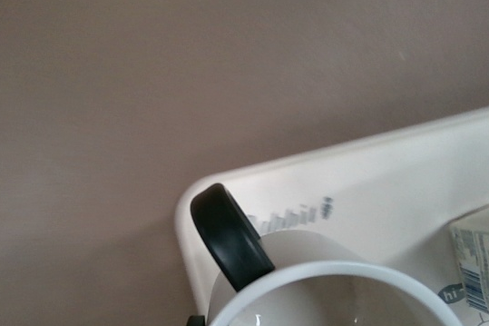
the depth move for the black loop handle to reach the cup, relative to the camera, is farther
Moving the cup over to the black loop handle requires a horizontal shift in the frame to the left.
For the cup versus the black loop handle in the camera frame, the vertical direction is down.
